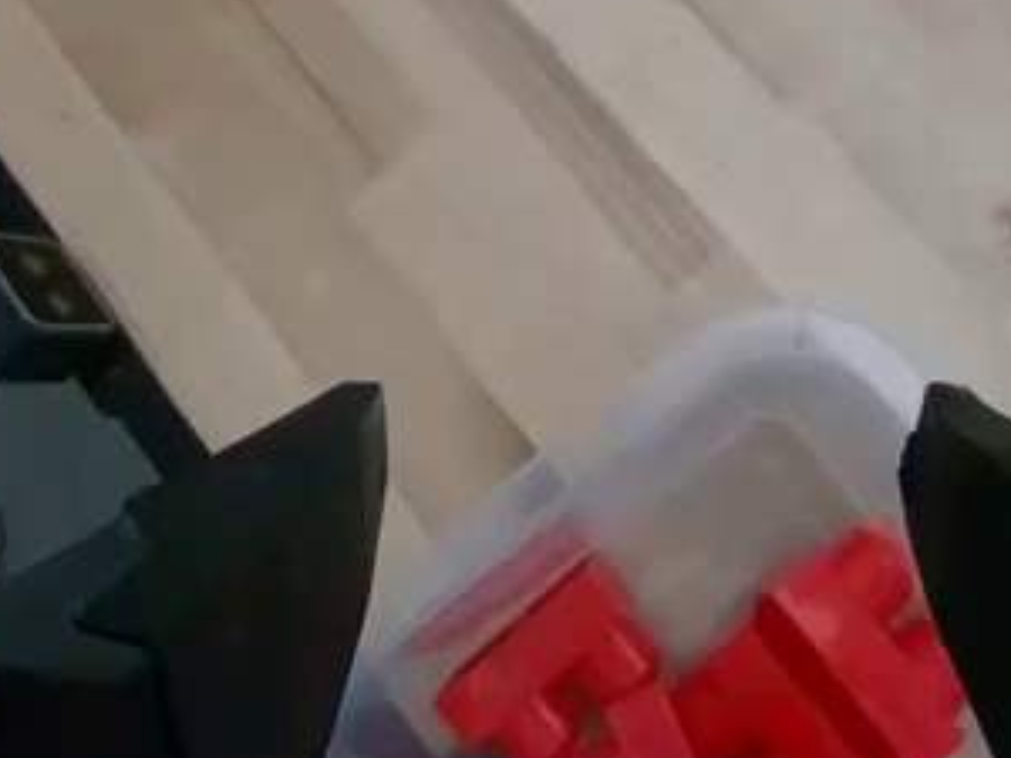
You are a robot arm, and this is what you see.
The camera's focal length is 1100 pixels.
the red block located at <571, 651> aperture needed:
3.4 centimeters
the red block located at <571, 651> length:
6.3 centimeters
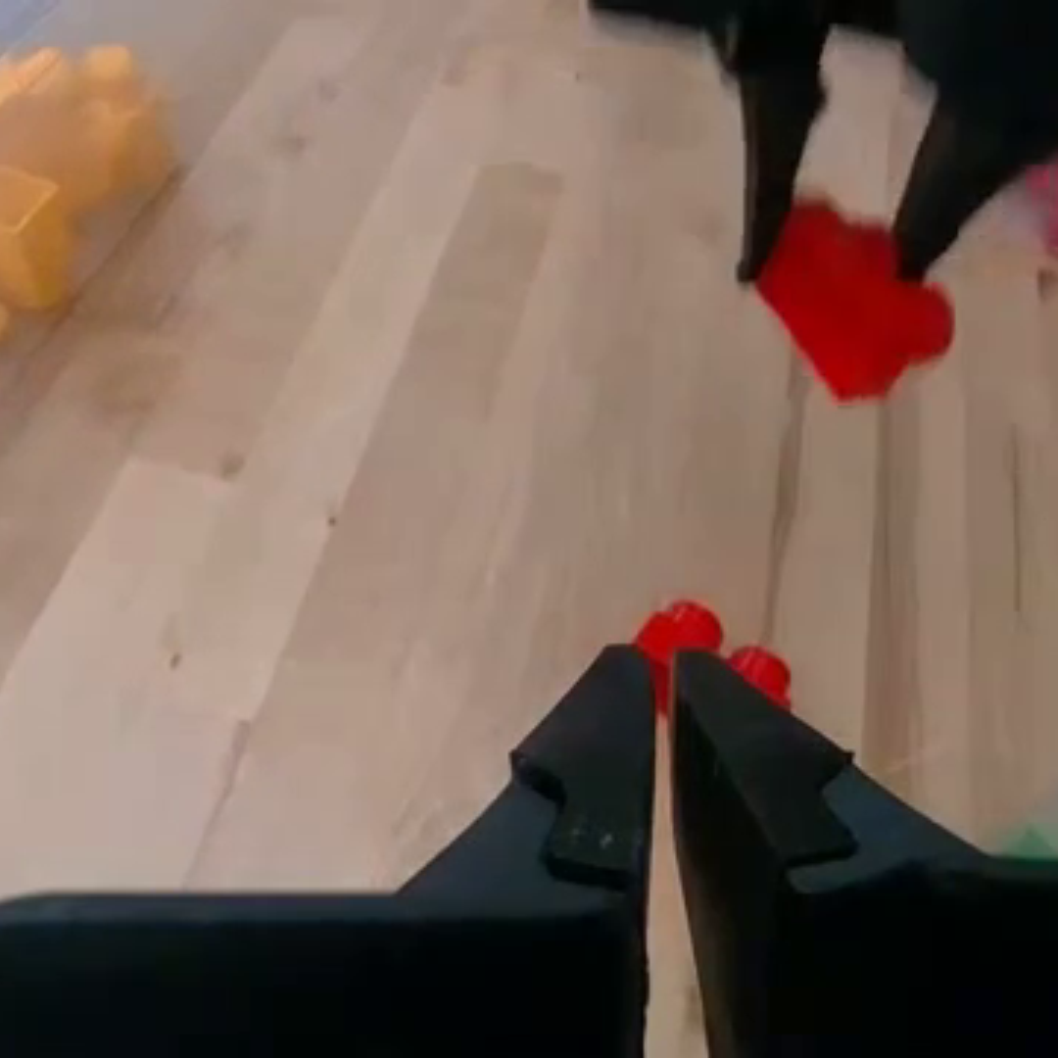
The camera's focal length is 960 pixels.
the red two-stud block located at <868, 321> aperture needed:
3.8 centimeters
the red two-stud block located at <868, 321> length:
6.0 centimeters
